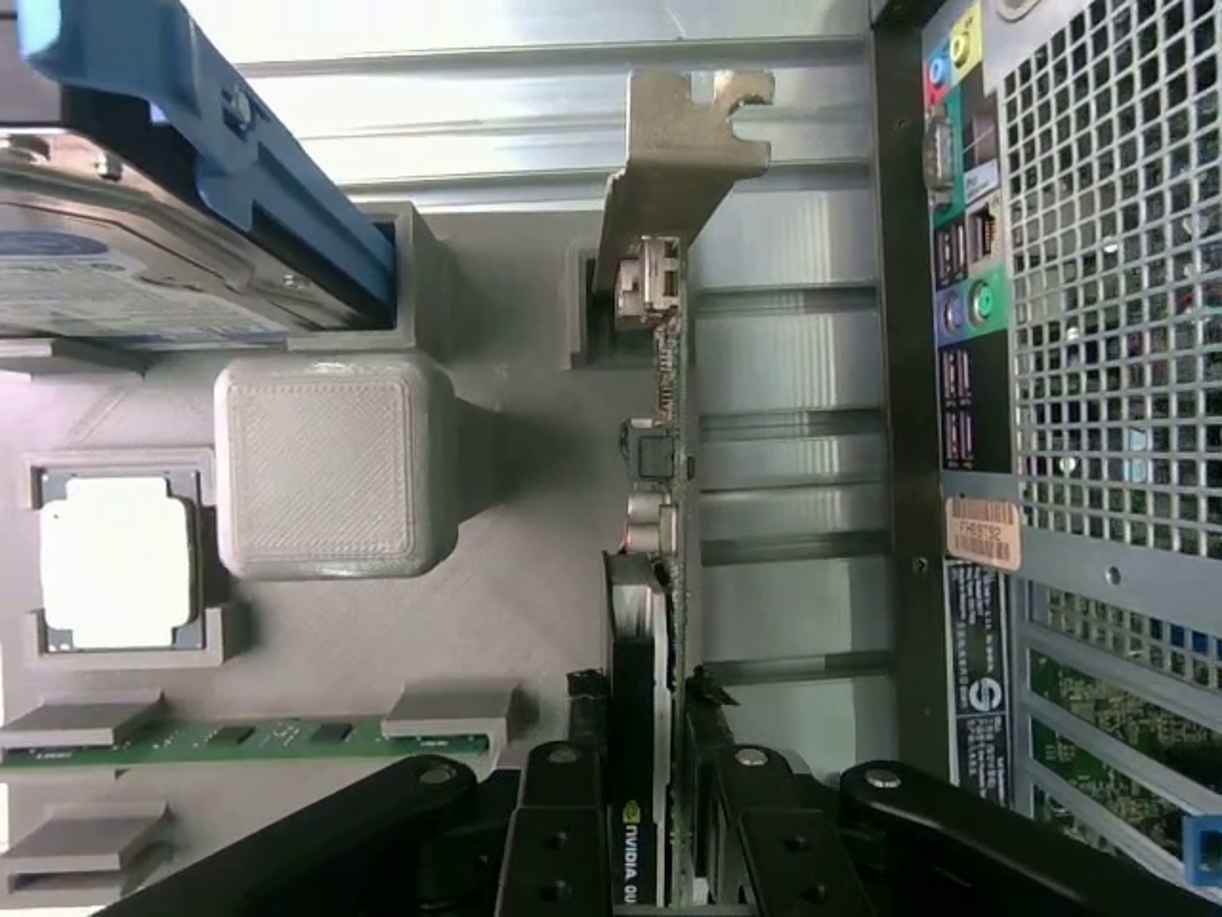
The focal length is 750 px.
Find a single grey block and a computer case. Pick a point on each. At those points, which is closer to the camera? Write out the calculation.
Single grey block: pixel (337, 467), depth ~ 9.5 cm
Computer case: pixel (1070, 381), depth ~ 16.8 cm
Comparison: 9.5 < 16.8
Closer to the camera: single grey block
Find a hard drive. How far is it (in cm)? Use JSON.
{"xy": [136, 258], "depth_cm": 12.7}
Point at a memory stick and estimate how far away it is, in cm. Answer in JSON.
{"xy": [209, 744], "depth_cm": 21.7}
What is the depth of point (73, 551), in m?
0.216
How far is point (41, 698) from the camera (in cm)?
23.0
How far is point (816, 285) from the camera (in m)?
0.243
